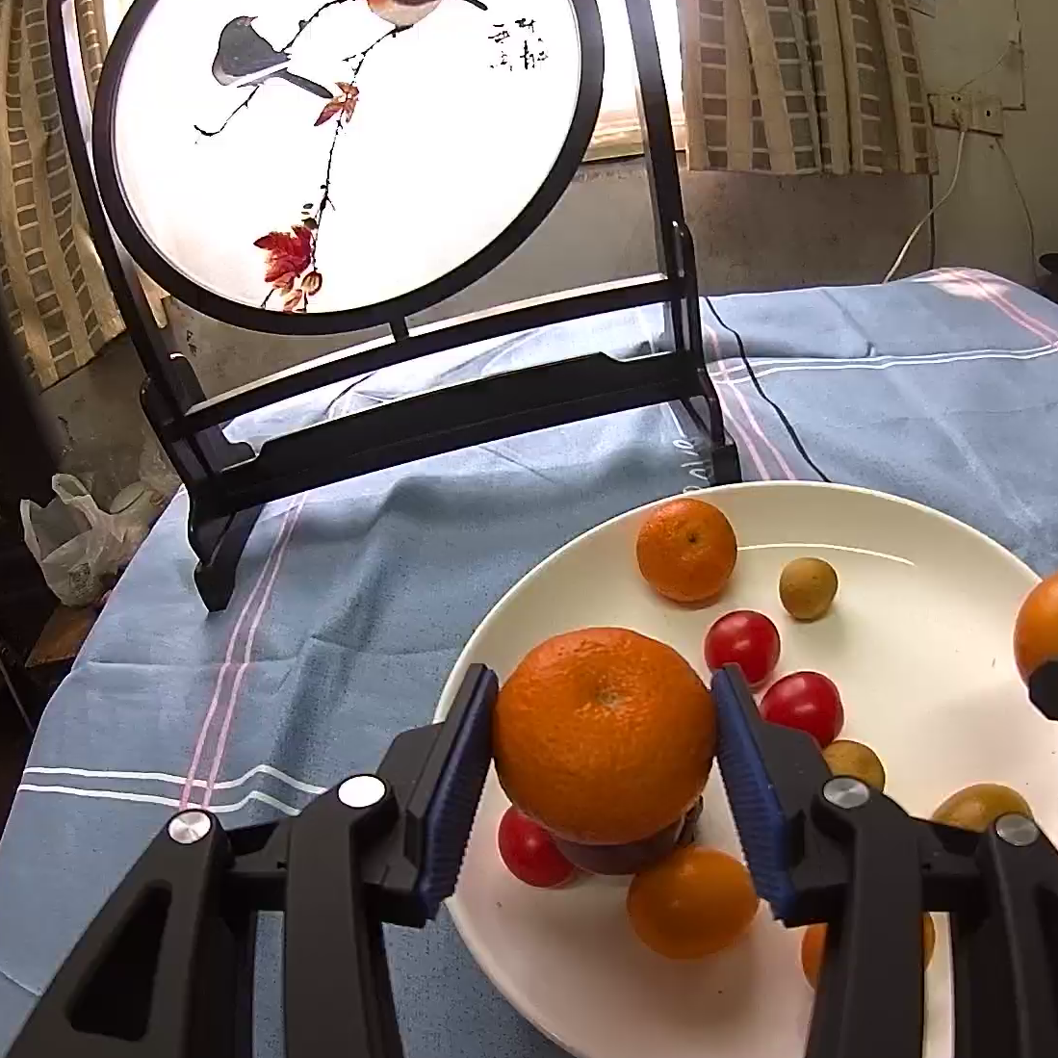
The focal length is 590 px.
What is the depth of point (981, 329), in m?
0.454
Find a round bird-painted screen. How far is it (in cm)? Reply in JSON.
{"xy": [341, 104], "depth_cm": 23.3}
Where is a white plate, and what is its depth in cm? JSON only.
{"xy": [975, 537], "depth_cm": 22.6}
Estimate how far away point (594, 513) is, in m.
0.344
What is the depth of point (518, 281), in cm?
96.7
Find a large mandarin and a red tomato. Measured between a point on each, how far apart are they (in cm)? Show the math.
Large mandarin: pixel (606, 735), depth ≈ 9.8 cm
Red tomato: pixel (533, 850), depth ≈ 16.2 cm
Offset across the image ≈ 6.6 cm
Depth offset = 16.2 - 9.8 = 6.4 cm
Total distance = √(offset across the image² + depth offset²) = √(6.6² + 6.4²) = 9.2 cm
